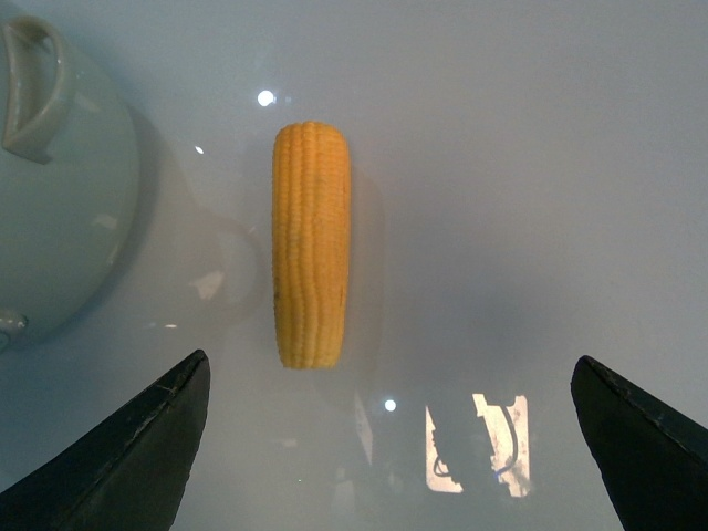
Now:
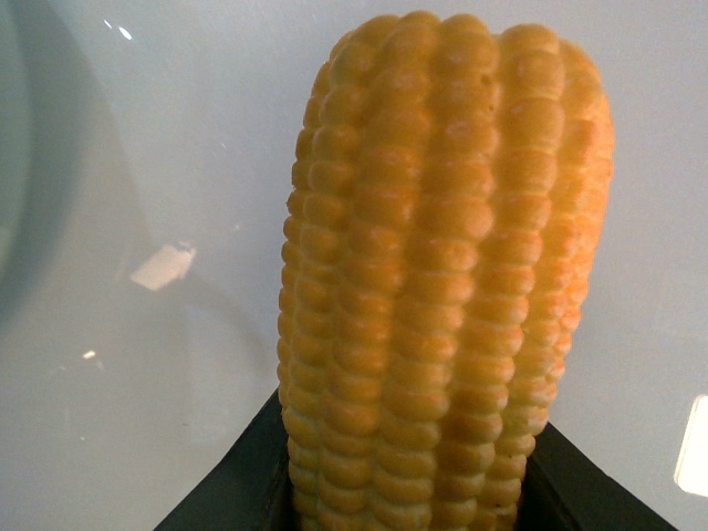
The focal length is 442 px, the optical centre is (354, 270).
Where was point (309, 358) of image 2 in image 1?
moved
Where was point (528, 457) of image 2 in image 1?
on the gripper
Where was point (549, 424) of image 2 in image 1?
on the gripper
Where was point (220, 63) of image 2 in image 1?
[189, 88]
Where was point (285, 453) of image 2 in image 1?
on the gripper
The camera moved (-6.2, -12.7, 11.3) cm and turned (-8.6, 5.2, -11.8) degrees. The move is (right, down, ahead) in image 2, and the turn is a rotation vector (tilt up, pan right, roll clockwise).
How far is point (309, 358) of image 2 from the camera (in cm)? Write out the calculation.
Same point in image 1: it moved, so can't triangulate
Depth ≈ 6.3 cm
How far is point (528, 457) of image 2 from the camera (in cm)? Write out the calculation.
Same point in image 1: it moves with the camera, so can't triangulate
Depth ≈ 6.8 cm
